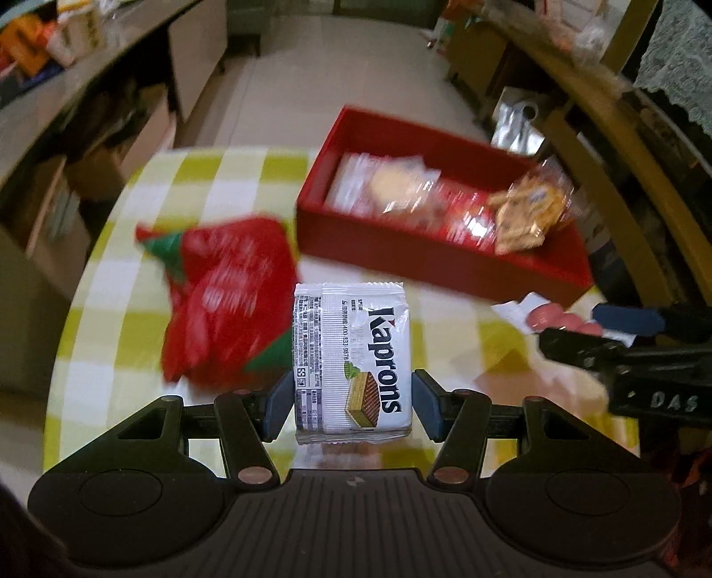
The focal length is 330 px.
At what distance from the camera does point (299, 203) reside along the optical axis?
0.250 meters

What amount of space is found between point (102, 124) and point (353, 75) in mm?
952

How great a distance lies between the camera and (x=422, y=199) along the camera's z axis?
0.930ft

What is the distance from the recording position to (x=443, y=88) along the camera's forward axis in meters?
1.131

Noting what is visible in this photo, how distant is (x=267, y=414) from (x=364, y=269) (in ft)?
0.718

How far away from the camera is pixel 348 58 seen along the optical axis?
3.790 feet

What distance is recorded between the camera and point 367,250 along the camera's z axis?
0.282 m

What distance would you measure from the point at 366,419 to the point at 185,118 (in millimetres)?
824

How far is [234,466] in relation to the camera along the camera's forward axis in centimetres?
6.2

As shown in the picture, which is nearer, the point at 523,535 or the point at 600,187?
the point at 523,535

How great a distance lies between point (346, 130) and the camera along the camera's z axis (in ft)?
1.171

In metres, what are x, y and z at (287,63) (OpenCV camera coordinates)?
(-0.273, -0.948, 1.062)

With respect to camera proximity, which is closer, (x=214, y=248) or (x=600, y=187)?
(x=214, y=248)

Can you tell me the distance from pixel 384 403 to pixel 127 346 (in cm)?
23.2

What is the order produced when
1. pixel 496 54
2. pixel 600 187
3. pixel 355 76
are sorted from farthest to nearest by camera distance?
pixel 355 76, pixel 496 54, pixel 600 187

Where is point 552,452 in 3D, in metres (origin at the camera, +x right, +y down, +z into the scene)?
(0.045, 0.035, 0.060)

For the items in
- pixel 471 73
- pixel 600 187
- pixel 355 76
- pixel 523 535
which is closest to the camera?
pixel 523 535

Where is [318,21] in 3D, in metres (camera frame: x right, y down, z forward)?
(-0.223, -1.680, 1.463)

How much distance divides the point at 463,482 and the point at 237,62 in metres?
1.498

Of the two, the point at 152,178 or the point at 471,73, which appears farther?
the point at 471,73

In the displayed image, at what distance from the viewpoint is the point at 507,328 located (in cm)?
30.4

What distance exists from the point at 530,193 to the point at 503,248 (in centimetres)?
8.5

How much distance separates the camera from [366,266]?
303 mm
